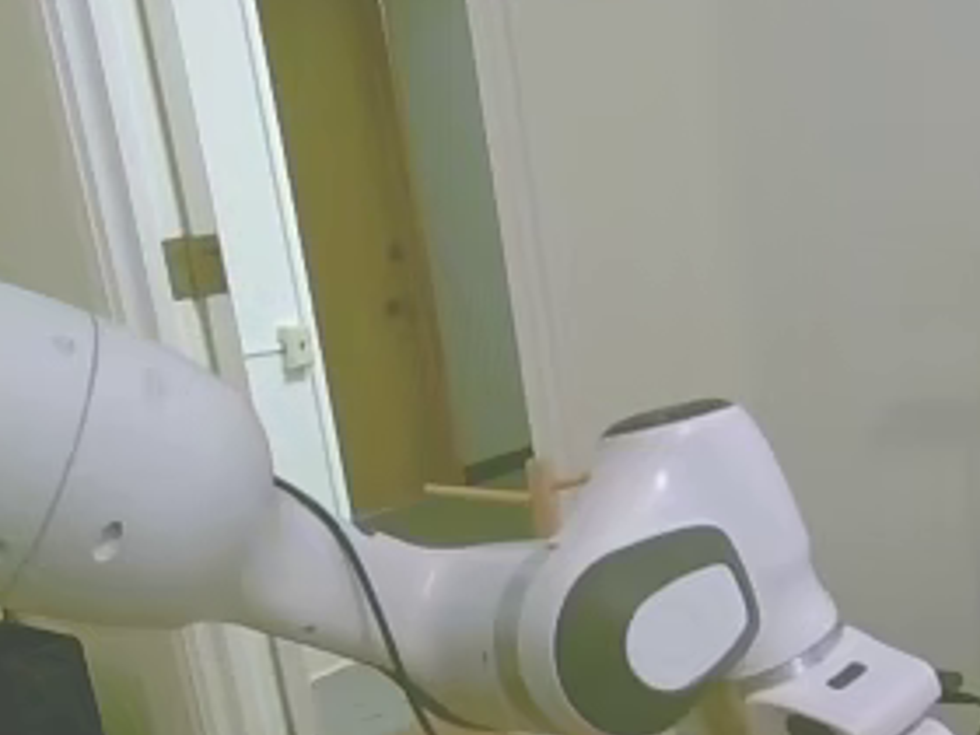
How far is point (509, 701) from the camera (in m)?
0.637
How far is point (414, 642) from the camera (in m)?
0.671
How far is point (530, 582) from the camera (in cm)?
62.0
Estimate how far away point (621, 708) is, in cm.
59.8
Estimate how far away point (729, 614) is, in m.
0.622
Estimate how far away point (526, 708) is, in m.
0.629
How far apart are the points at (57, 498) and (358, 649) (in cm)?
21.0
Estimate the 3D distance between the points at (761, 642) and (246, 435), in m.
0.274
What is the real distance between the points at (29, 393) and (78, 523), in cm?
4.4
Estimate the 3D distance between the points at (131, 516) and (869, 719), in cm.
34.0
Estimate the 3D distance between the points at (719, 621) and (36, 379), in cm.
30.1
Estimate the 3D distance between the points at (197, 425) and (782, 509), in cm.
29.1
